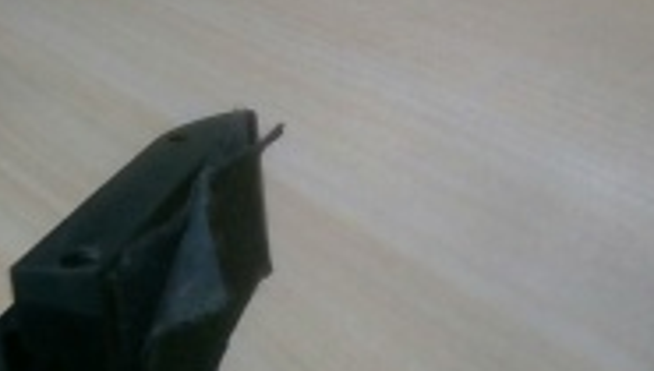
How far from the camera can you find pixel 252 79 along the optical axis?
0.689ft

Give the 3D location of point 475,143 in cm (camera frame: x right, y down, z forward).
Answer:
(3.3, -0.9, 17.0)

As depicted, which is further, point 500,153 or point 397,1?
point 397,1

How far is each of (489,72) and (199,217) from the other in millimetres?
112

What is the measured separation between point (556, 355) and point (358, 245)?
0.050 m

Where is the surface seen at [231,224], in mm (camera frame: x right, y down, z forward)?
(-10, 4, 90)

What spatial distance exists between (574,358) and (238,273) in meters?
0.077

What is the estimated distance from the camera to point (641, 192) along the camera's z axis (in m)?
0.148

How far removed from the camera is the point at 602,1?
0.170m

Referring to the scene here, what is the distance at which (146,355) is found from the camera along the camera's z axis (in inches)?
2.91

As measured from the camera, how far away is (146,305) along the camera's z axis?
0.074 meters

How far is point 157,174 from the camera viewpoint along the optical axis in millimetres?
85

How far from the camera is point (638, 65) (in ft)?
0.523

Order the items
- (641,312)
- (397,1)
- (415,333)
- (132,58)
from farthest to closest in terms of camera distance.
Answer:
(132,58) > (397,1) > (415,333) > (641,312)

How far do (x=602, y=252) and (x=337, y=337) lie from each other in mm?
57

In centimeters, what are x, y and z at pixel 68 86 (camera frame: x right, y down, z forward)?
(-7.4, -3.0, 24.2)

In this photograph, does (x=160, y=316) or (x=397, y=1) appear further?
(x=397, y=1)

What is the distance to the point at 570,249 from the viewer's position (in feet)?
0.492

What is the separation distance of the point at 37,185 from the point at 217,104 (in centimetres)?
5.5

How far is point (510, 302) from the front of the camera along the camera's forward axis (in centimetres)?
15.2

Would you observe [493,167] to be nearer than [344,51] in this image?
Yes

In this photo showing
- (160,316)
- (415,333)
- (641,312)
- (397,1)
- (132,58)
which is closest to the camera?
(160,316)
